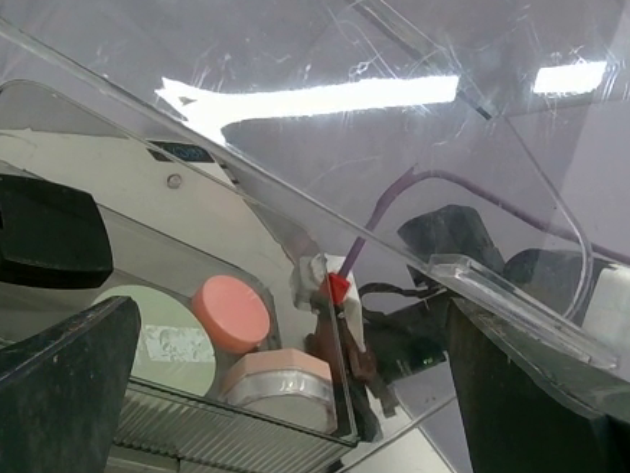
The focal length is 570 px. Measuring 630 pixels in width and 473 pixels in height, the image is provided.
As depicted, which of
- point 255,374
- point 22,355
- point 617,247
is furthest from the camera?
point 617,247

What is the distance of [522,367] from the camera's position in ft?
0.315

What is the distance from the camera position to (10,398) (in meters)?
0.087

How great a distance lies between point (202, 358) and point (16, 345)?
21.4cm

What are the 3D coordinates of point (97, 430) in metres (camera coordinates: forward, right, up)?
(0.123, -0.048, -0.043)

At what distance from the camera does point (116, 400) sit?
0.440 feet

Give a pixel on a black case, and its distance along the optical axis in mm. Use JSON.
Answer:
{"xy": [41, 230], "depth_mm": 309}

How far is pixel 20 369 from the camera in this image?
0.302ft

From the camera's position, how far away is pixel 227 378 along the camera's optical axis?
12.34 inches

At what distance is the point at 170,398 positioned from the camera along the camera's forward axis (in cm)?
26.3

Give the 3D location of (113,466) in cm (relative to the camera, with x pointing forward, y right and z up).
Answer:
(29.0, -10.5, -12.0)

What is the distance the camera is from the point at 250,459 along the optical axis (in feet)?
1.023

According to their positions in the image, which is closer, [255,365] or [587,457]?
[587,457]

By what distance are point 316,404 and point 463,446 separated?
0.458m

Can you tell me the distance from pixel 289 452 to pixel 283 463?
0.012 metres

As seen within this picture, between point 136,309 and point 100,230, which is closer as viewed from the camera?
point 136,309

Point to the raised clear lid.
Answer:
[364,82]

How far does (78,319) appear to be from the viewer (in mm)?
120

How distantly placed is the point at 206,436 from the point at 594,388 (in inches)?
9.44
